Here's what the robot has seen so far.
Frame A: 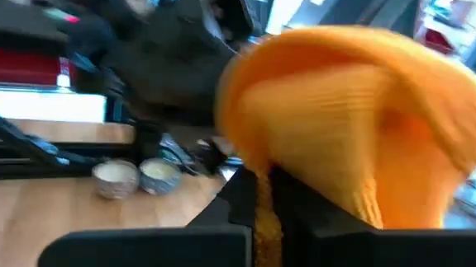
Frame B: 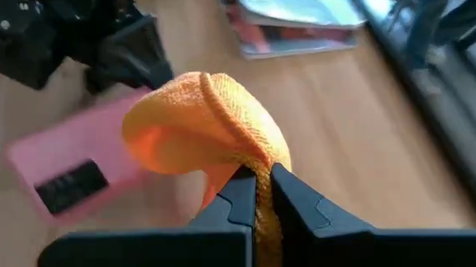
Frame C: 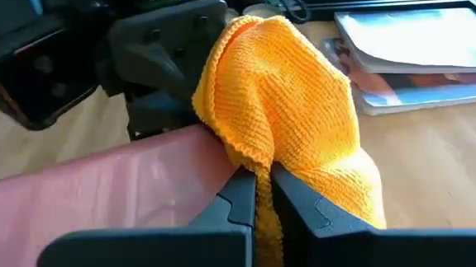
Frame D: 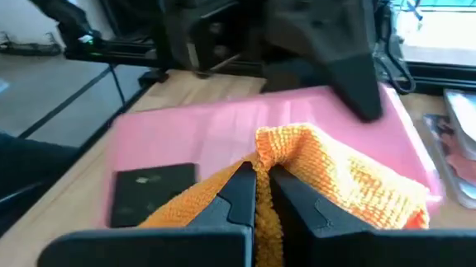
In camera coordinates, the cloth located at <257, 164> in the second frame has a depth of ten centimetres.
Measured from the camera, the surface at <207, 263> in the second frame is four centimetres away.
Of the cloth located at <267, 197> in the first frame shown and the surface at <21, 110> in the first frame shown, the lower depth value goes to the cloth located at <267, 197> in the first frame shown.
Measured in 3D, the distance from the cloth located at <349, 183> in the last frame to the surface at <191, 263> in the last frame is seven centimetres.
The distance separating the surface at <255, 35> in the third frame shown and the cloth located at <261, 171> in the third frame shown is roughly five centimetres.
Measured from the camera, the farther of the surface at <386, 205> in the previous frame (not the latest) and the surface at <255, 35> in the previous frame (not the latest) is the surface at <386, 205> in the previous frame (not the latest).
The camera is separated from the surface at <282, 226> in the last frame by eight centimetres.
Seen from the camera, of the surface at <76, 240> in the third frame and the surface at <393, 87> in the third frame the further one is the surface at <393, 87> in the third frame.
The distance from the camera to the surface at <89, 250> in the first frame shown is four centimetres.
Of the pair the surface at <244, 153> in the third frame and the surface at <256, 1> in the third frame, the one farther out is the surface at <256, 1> in the third frame.
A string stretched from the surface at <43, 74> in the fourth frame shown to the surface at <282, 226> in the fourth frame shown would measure two hundred seventy-nine centimetres.
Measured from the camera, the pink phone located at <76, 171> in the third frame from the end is twenty-seven centimetres away.
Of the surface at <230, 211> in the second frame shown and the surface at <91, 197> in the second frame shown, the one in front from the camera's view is the surface at <230, 211> in the second frame shown.
